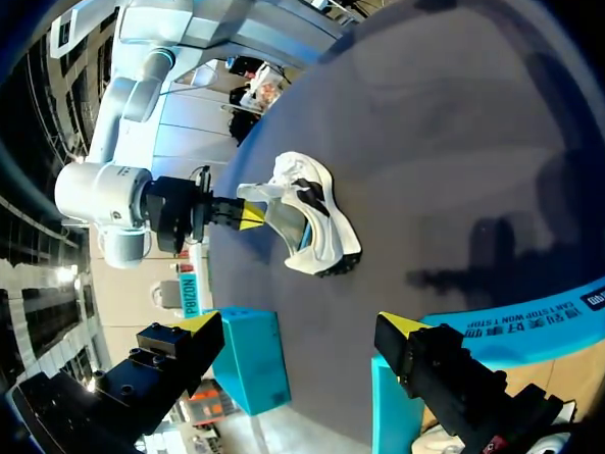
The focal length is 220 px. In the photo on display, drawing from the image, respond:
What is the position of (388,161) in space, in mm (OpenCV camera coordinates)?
(139, -107, 321)

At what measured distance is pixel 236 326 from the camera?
480 mm

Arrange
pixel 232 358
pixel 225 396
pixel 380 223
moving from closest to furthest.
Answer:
pixel 380 223 < pixel 232 358 < pixel 225 396

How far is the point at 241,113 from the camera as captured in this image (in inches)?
95.65

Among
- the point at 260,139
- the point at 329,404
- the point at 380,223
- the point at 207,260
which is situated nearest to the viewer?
the point at 380,223

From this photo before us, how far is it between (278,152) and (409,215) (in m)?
0.42

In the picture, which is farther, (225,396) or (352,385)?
(225,396)

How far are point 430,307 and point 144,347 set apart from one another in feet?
1.05

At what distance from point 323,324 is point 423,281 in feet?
0.78

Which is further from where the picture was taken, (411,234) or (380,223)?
(380,223)

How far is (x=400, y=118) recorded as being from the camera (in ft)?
0.98

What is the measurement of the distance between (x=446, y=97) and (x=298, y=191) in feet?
0.99

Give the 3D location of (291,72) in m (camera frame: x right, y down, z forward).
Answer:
(-0.123, -1.785, 2.031)

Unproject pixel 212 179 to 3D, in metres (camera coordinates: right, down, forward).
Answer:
(-1.062, -0.576, 2.364)

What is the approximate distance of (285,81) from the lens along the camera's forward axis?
6.836 ft

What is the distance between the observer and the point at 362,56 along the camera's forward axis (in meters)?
0.35

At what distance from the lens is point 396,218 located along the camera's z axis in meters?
0.31

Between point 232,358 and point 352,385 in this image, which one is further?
point 232,358

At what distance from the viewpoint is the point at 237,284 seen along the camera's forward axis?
789 mm

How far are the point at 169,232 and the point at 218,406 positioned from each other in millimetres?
4652

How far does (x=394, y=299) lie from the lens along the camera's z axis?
30.2cm

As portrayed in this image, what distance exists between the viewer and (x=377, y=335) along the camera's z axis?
9.7cm

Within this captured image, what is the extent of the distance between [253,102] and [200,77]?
1138mm
